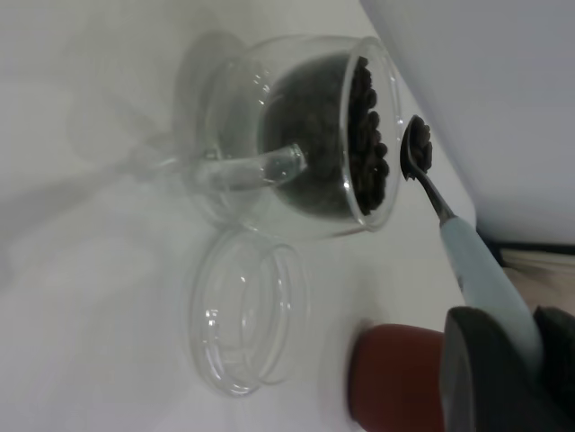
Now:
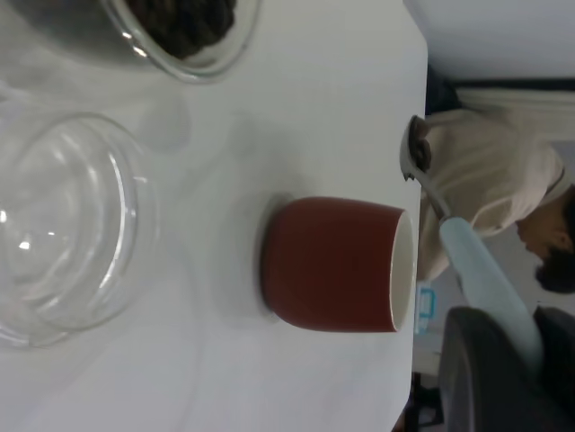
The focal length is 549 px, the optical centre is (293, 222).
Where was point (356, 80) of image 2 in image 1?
[420, 234]
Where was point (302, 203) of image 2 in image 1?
[383, 325]
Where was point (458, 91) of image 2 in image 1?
[502, 251]
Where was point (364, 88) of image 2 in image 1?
[426, 241]
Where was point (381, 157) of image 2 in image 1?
[437, 300]
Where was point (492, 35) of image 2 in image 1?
[534, 206]
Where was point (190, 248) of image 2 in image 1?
[309, 345]
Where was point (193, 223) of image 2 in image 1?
[312, 326]
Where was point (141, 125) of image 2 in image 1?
[294, 252]
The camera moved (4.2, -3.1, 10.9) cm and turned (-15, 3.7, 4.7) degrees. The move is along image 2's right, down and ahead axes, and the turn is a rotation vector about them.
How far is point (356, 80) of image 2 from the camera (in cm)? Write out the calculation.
Match in image 1: (420, 234)
Lens distortion: small
With the camera's turn undone = (420, 234) rotated by (15, -3.7, -4.7) degrees = (381, 79)
Shift in x = 381 - 356 = 25 px
Pixels from centre = 381 - 293 = 88 px
Depth = (focal length × move right - pixels from centre × move ahead) / shift = (549 × 4.2 - 88 × 10.9) / 25 = (2305.8 - 959.2) / 25 = 1346.6 / 25 = 53.9 cm
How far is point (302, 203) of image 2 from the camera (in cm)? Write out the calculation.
Match in image 1: (383, 325)
Lens distortion: small
With the camera's turn undone = (383, 325) rotated by (15, -3.7, -4.7) degrees = (348, 174)
Shift in x = 348 - 302 = 46 px
Pixels from centre = 348 - 293 = 55 px
Depth = (focal length × move right - pixels from centre × move ahead) / shift = (549 × 4.2 - 55 × 10.9) / 46 = (2305.8 - 599.5) / 46 = 1706.3 / 46 = 37.1 cm
